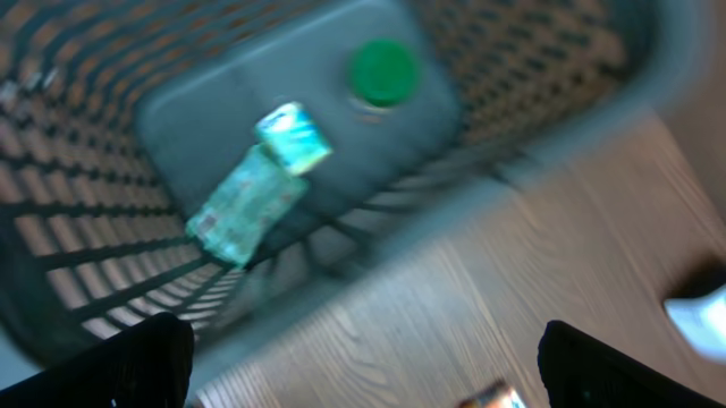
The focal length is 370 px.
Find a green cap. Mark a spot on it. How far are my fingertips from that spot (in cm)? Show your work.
Where the fingertips would meet: at (360, 335), depth ≈ 9.5 cm
Green cap: at (381, 71), depth ≈ 37.0 cm
Ahead = object depth − fingertip depth = 37.0 − 9.5 = 27.5 cm
Right of the fingertips ≈ 1.8 cm
Down from the fingertips ≈ -16.8 cm
Straight-line distance = √(ahead² + right² + down²) = √(27.5² + 1.8² + (-16.8)²) = 32.3 cm
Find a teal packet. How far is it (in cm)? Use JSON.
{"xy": [245, 204], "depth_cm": 40.3}
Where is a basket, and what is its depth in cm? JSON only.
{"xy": [78, 245], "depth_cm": 23.5}
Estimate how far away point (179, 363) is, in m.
0.10
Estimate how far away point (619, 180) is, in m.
0.53
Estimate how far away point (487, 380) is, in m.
0.47
